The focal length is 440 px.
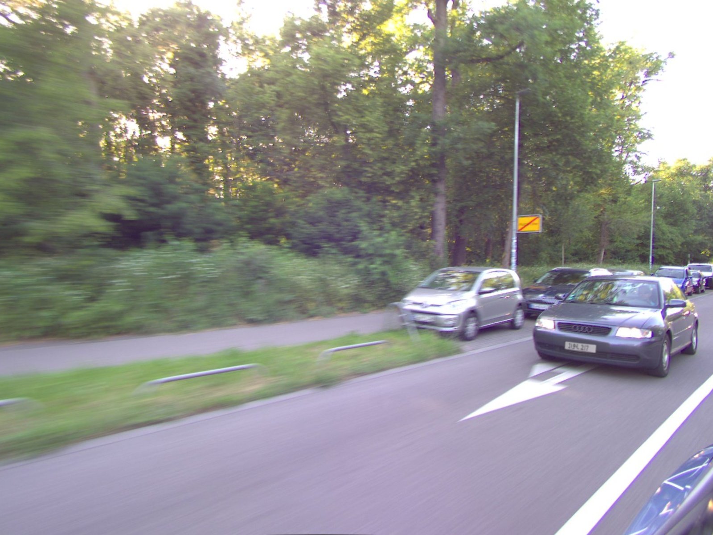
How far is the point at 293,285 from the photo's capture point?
1104 cm

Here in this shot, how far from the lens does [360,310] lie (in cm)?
1262

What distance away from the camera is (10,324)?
6978mm

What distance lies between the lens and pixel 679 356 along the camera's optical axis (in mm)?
7888

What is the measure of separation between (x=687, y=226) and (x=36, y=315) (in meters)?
58.2

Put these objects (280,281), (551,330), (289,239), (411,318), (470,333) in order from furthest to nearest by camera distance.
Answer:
(289,239) → (280,281) → (470,333) → (411,318) → (551,330)

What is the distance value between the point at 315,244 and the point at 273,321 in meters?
5.11

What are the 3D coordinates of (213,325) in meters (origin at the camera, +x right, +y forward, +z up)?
(-3.04, 9.18, -1.19)

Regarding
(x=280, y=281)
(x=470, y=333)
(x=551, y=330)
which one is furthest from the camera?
(x=280, y=281)

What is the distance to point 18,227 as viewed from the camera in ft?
26.5

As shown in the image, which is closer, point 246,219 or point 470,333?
point 470,333

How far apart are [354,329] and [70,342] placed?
5.06 meters

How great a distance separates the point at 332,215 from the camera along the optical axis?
1534 centimetres

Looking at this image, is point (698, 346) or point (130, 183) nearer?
point (698, 346)

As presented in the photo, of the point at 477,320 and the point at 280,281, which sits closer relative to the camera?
the point at 477,320

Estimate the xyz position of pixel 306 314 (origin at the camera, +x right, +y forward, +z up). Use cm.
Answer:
(-128, 1114, -116)

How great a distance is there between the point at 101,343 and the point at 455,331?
6.53 m

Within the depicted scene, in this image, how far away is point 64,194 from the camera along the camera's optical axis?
10110 mm

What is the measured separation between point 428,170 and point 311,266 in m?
9.33

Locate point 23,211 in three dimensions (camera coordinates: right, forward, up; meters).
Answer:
(-6.14, 7.69, 0.99)

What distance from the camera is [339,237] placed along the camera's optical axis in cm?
1439

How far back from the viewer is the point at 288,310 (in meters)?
10.5

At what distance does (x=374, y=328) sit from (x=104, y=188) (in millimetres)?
6799
